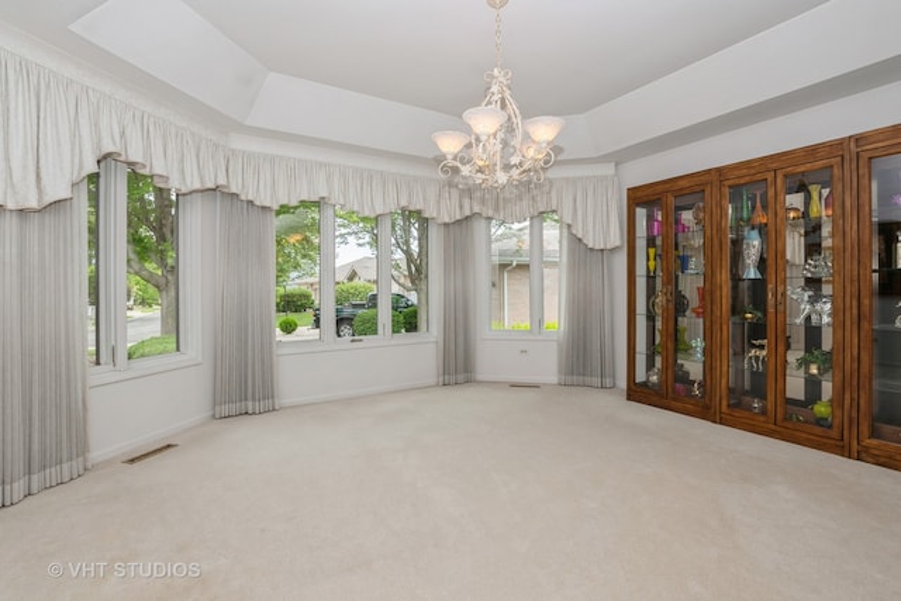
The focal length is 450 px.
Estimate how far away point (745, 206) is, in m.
3.672
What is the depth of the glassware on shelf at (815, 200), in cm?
325.4
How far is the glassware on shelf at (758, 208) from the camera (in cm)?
357.6
